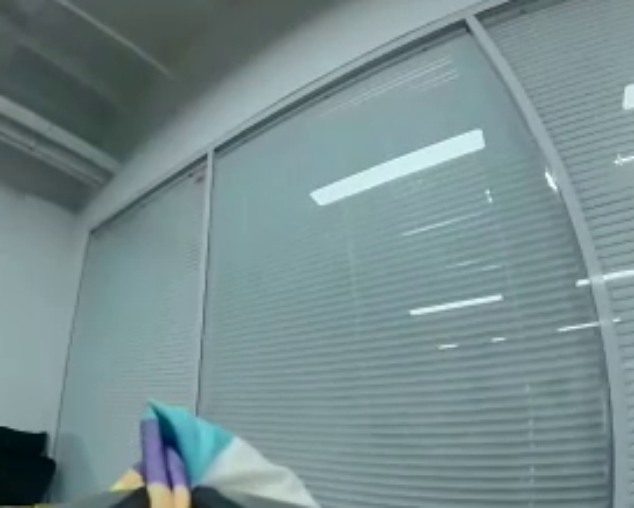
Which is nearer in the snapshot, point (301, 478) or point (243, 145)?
point (301, 478)

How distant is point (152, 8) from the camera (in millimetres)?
1802

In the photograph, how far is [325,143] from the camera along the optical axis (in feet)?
3.97

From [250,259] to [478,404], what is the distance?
0.78 meters

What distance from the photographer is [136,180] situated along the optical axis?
175.0 centimetres

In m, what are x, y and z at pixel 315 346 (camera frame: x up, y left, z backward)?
(-0.243, -0.004, -0.940)

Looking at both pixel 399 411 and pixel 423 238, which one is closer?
pixel 399 411

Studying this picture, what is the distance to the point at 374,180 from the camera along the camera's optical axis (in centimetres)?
106.3

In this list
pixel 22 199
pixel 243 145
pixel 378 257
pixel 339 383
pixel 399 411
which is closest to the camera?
pixel 399 411

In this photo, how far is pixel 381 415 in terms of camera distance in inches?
31.31

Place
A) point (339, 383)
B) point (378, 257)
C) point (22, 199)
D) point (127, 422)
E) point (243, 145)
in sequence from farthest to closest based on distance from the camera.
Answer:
point (22, 199)
point (243, 145)
point (127, 422)
point (378, 257)
point (339, 383)

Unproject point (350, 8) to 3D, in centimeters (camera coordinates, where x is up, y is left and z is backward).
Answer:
(100.0, -19.7, -139.2)

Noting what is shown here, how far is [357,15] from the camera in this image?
1350mm

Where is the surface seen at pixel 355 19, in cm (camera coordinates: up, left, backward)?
(91.3, -20.1, -134.9)

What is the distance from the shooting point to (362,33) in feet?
4.26

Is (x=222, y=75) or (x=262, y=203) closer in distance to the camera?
(x=262, y=203)

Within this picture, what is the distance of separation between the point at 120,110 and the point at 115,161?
63.8 centimetres

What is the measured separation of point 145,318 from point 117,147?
1363 mm

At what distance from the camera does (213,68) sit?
69.38 inches

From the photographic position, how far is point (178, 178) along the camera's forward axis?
157.1cm

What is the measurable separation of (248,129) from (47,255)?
4.736 feet

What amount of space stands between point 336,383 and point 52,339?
1.70 m

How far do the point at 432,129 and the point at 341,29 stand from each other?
0.66 metres
